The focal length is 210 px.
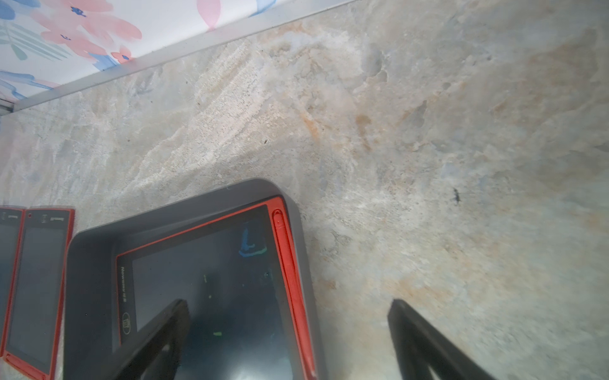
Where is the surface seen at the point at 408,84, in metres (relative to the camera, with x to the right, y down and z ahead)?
(0.075, -0.071, 0.160)

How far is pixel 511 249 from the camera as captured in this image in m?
0.13

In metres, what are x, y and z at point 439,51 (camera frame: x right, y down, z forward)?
(0.093, -0.090, 0.155)

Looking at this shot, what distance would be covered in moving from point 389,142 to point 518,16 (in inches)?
3.99

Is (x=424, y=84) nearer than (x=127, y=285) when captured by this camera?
Yes

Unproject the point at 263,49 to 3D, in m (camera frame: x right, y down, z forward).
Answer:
(-0.042, -0.131, 0.211)

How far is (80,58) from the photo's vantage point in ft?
1.01

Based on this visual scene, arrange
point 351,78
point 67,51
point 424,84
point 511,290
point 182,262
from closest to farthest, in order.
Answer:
point 511,290 → point 424,84 → point 351,78 → point 182,262 → point 67,51

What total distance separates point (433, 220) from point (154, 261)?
26.0 cm

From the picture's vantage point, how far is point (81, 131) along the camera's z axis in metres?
0.31

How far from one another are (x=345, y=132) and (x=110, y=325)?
1.056ft

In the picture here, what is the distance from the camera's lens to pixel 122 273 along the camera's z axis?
0.753ft

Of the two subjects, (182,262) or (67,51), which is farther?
(67,51)

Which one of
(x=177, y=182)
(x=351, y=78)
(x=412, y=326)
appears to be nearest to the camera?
(x=412, y=326)

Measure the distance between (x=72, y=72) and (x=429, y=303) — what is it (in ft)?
1.87

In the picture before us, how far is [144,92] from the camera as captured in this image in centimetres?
27.1

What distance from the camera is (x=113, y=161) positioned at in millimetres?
274

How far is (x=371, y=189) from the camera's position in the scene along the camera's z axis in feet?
0.54

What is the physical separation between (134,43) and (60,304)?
1.153ft

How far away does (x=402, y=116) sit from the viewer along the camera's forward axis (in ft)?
0.53

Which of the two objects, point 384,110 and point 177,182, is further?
point 177,182

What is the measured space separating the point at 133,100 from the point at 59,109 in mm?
201

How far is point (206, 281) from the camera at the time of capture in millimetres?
196
